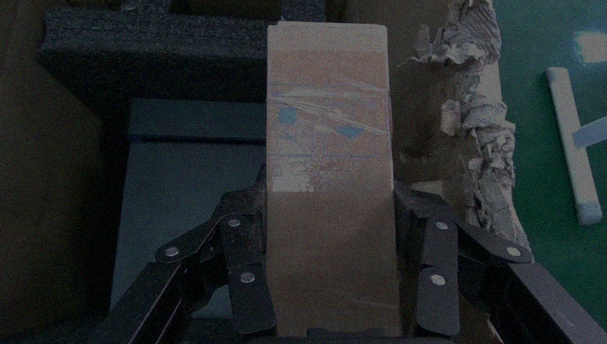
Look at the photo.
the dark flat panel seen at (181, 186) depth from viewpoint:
36cm
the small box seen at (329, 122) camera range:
15cm
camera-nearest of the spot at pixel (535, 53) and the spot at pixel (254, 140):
The spot at pixel (254, 140)
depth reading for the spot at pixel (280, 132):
15cm
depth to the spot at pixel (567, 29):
123cm
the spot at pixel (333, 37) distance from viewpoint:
15cm
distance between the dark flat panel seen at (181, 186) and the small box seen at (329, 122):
26cm
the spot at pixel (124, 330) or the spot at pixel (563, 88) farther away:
The spot at pixel (563, 88)
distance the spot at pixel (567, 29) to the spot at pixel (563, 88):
27cm
